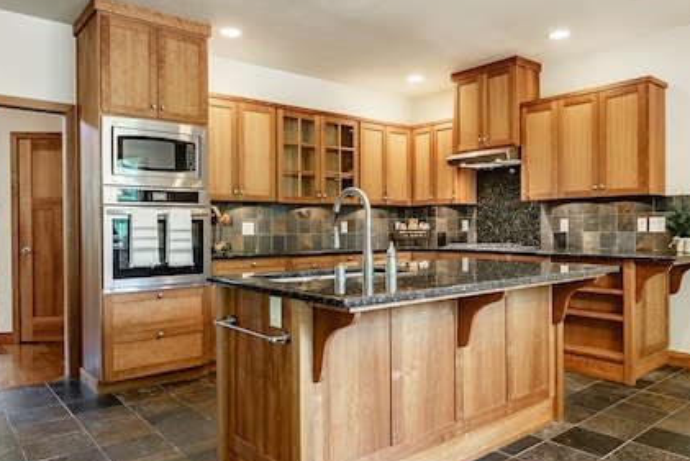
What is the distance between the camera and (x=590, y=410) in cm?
321

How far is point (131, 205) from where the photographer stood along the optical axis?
3.83 metres

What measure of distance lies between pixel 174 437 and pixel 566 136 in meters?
3.84

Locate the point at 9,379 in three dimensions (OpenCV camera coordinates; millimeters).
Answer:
(-2523, 1126, 4170)

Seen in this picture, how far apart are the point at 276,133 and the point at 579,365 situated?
10.9 ft

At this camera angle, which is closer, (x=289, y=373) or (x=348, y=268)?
(x=289, y=373)

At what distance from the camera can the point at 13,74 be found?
3981 mm

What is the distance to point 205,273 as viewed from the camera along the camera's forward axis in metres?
4.19

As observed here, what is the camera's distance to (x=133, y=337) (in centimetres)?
383

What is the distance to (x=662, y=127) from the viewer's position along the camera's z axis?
4.22m

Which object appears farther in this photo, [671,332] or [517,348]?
[671,332]

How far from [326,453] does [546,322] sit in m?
1.53

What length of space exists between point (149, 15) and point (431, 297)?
3.19 m

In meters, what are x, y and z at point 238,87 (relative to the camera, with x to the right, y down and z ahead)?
(-1.01, -1.37, 5.20)

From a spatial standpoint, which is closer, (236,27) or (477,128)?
(236,27)

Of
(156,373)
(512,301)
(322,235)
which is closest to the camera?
(512,301)

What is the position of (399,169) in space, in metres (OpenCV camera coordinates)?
(0.63, -0.70, 6.11)

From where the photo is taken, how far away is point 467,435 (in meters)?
2.53

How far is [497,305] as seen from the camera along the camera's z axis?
2640 millimetres

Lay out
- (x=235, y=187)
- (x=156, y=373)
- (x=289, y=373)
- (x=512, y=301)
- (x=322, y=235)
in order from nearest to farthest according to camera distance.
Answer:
(x=289, y=373), (x=512, y=301), (x=156, y=373), (x=235, y=187), (x=322, y=235)

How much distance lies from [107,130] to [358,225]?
3050 millimetres

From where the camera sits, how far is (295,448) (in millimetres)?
1951

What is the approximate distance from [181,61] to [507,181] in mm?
3345
